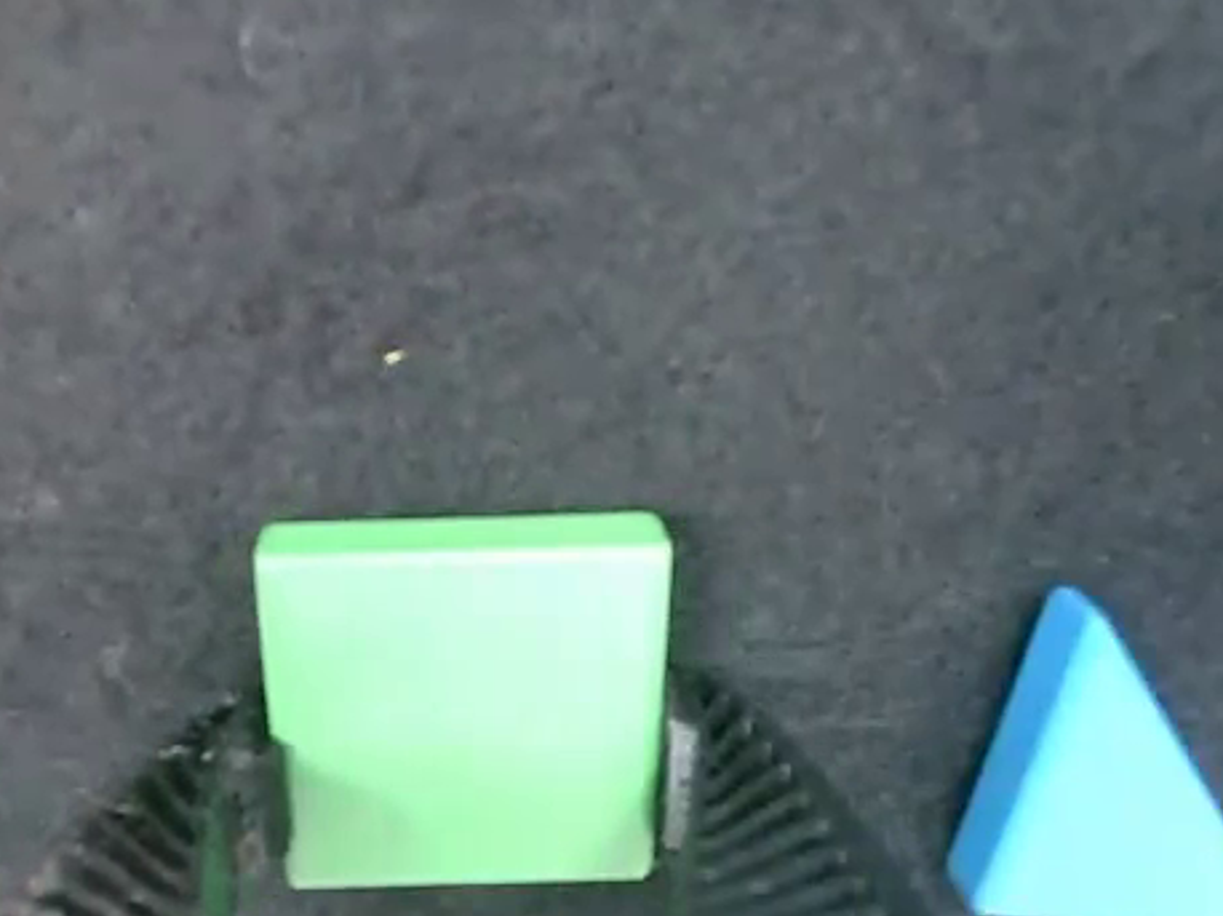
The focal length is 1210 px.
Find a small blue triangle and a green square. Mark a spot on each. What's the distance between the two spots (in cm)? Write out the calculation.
Small blue triangle: pixel (1101, 789), depth ≈ 12.1 cm
Green square: pixel (460, 642), depth ≈ 10.5 cm
Difference in the image plane ≈ 6.6 cm
Depth difference = 12.1 - 10.5 = 1.6 cm
Total distance = √(difference in the image plane² + depth difference²) = √(6.6² + 1.6²) = 6.8 cm
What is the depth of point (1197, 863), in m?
0.126
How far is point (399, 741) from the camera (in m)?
0.110
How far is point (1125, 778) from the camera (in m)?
0.121
